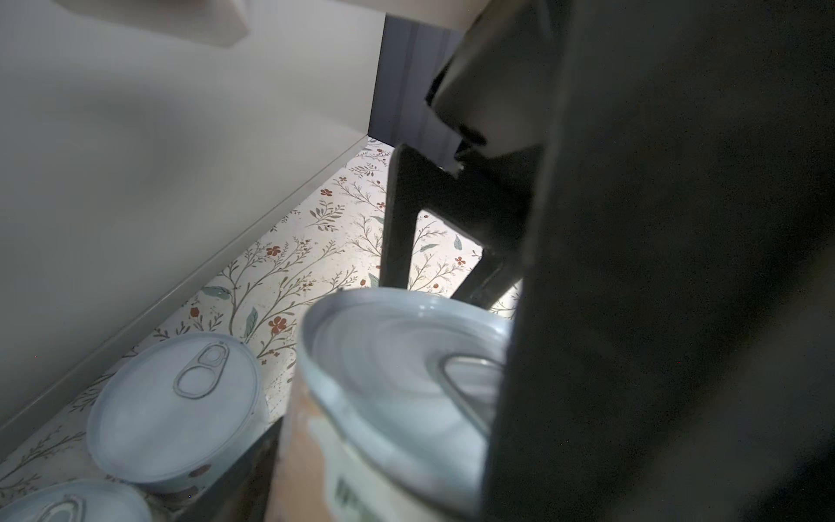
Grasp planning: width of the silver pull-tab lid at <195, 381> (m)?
0.022 meters.
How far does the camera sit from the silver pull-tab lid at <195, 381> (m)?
0.168 meters.
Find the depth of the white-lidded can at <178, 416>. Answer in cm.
15.5 centimeters.
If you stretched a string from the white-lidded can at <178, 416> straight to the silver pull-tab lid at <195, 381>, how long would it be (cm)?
1.8 centimeters.
